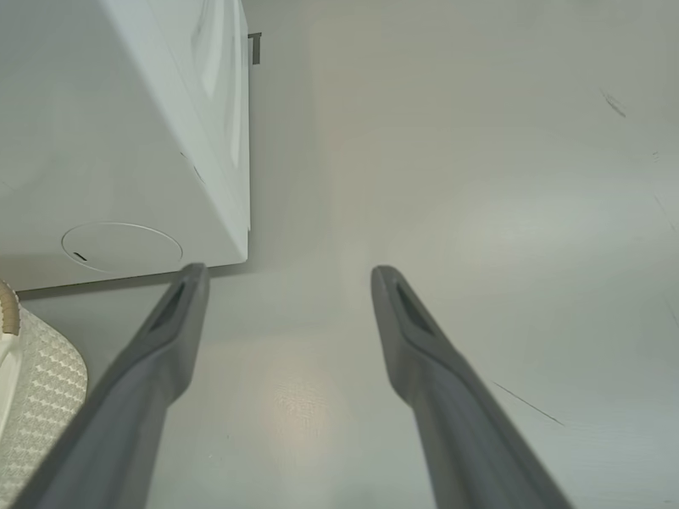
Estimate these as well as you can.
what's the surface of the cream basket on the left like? it has a bumpy, woven-looking texture.
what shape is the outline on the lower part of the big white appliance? round, like an oval
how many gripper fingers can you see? there are two gripper fingers.
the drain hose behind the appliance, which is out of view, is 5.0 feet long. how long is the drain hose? 5.0 feet
Please compare the white washing machine at pixel (69, 104) and pixel (638, 93) and say which is nearer to the camera. white washing machine at pixel (69, 104)
